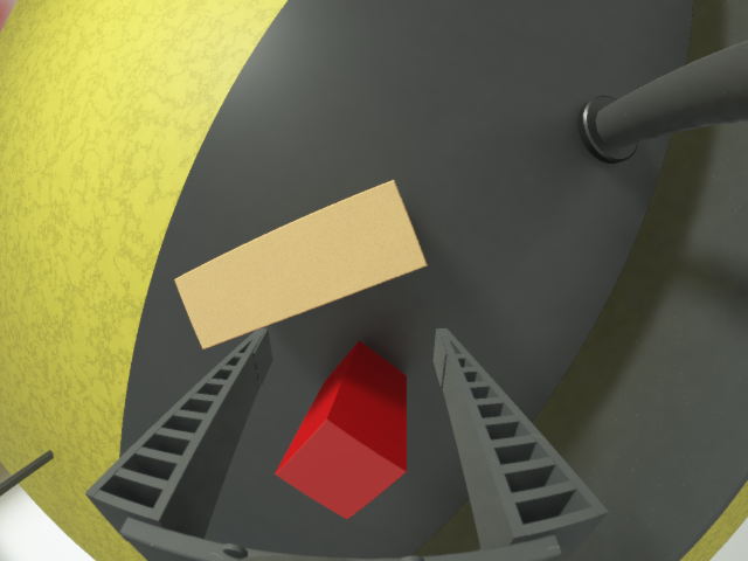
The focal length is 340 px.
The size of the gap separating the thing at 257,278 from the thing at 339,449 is 7.3 centimeters.
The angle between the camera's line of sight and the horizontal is 81 degrees.
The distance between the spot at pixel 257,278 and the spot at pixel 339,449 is 14.7 centimeters.
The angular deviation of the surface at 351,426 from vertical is 0 degrees.
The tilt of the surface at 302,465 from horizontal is 0 degrees.
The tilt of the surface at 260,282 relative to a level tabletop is 0 degrees.
